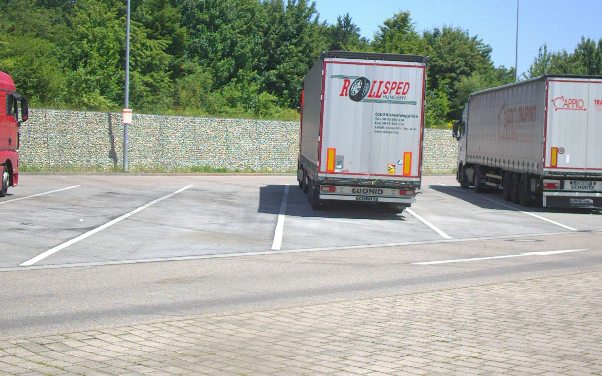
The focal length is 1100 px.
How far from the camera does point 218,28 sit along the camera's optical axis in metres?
57.3

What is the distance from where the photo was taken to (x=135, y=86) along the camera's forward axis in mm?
51798

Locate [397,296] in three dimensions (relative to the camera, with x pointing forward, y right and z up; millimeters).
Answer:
(10958, 963, -1078)

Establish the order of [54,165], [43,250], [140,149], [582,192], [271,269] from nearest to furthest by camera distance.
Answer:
[271,269] → [43,250] → [582,192] → [54,165] → [140,149]

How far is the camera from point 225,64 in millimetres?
56504

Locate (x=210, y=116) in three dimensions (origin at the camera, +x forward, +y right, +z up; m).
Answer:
(52.54, -4.33, 3.42)

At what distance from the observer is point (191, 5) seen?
56.9m

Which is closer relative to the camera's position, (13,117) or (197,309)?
(197,309)

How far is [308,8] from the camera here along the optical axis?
6168 cm

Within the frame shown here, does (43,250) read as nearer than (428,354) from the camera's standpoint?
No

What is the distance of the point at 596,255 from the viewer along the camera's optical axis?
18334mm

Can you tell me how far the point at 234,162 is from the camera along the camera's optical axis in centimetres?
5271

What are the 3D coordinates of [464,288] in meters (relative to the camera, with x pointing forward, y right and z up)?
(13.00, 1.93, -1.18)

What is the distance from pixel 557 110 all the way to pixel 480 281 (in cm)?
1896

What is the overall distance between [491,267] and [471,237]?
7.30 meters

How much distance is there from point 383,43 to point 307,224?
48207mm

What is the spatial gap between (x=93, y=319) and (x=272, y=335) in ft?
7.20

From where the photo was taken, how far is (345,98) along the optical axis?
26.5 meters

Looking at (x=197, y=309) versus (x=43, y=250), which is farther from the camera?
(x=43, y=250)

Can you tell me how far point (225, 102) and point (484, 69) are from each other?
22.6 metres

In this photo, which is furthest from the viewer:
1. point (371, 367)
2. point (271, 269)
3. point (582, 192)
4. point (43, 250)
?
point (582, 192)

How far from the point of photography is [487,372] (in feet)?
24.7

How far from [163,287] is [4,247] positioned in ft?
18.0
